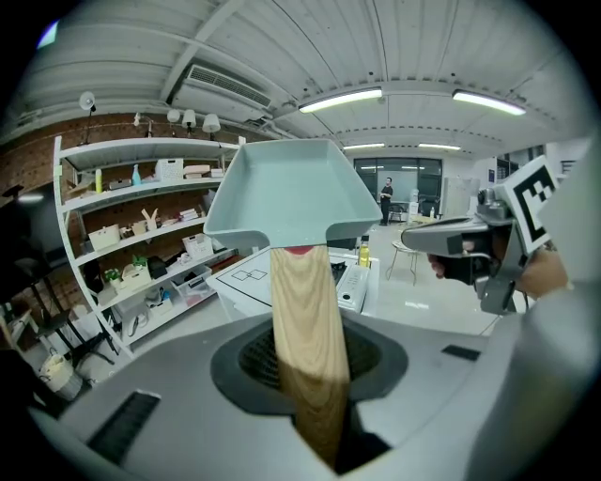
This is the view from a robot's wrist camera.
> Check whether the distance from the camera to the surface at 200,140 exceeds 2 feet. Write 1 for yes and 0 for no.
1
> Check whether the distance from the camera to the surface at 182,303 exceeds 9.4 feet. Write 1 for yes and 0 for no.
0
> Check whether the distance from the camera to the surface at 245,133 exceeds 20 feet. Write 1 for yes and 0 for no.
0
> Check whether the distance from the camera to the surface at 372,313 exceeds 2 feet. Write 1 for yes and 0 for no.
0
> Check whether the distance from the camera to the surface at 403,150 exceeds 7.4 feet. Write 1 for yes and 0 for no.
1
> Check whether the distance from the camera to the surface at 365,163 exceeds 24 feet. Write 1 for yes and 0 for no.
0
